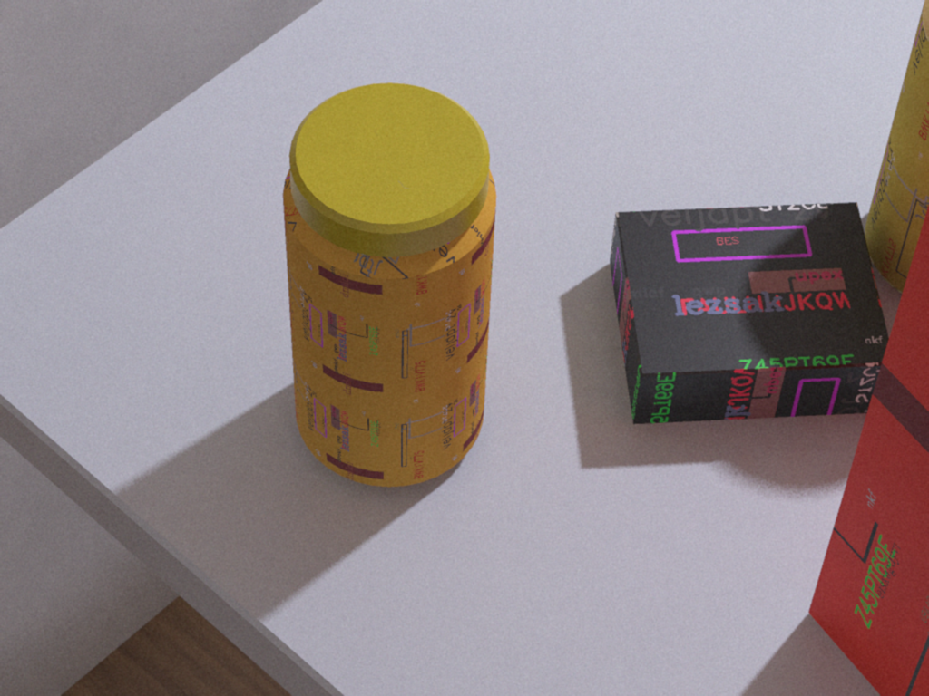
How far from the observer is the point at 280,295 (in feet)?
2.692

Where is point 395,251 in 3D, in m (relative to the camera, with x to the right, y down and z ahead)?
(-0.021, -0.029, 0.668)

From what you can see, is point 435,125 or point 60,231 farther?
point 60,231

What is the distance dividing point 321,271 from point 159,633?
33.96 inches

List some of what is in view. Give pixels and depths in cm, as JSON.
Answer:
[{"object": "box", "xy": [747, 312], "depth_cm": 78.4}]

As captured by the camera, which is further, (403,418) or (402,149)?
(403,418)

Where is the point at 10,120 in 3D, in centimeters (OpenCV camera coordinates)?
(-21.7, -10.9, 108.0)

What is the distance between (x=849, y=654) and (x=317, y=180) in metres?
0.234

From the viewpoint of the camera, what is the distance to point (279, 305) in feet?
2.683

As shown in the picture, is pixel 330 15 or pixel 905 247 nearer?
pixel 905 247

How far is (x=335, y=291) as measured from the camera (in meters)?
0.686

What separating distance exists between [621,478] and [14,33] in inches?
16.53

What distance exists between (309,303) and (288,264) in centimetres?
1.5

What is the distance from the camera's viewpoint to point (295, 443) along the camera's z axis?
2.566 ft

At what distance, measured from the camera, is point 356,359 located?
709 millimetres

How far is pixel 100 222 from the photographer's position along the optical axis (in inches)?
33.02

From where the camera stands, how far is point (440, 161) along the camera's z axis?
0.676m

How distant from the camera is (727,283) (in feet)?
2.595
